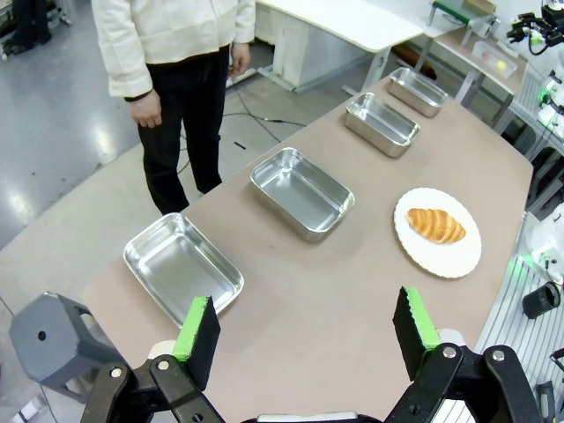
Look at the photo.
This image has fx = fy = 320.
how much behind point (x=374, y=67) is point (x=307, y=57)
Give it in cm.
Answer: 67.7
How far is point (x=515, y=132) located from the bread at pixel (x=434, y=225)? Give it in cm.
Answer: 253.5
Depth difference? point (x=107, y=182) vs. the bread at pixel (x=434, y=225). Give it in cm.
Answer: 103.8
